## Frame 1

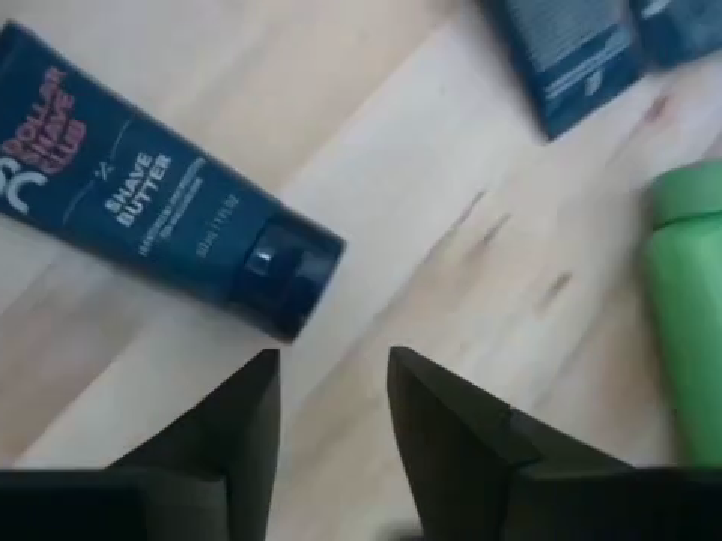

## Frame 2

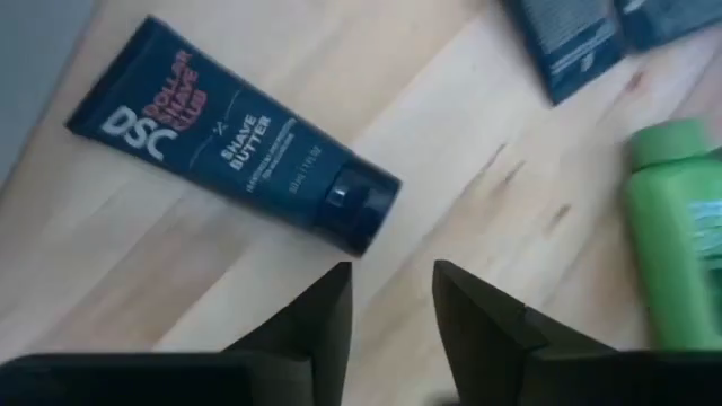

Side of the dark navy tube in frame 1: left.
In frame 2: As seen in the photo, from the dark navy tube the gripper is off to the right.
